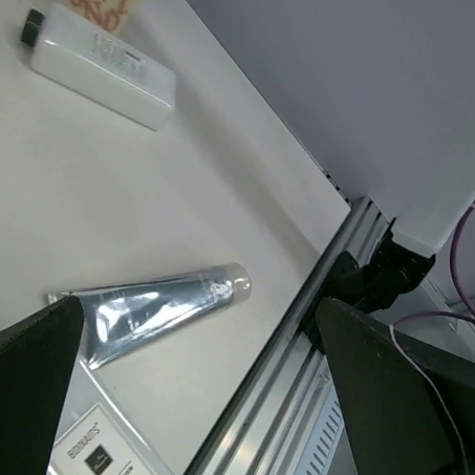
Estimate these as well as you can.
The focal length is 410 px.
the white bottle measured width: 3 inches
